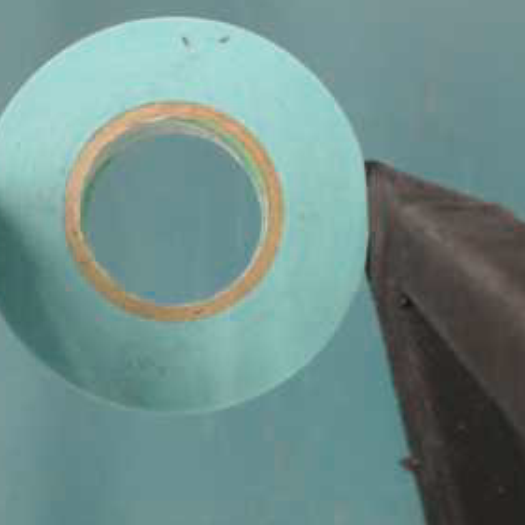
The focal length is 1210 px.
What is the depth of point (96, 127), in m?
0.164
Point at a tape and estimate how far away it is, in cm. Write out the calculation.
Location: (212, 81)
Edge pixels: (170, 19), (179, 410)
Apparent size = sqrt((179 - 170)^2 + (410 - 19)^2) = 391 px
True size: about 5.3 cm
Distance = focal length * true size / apparent size = 1210 * 5.3 / 391 = 16.4 cm
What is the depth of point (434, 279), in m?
0.123
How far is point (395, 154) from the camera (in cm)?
27.5
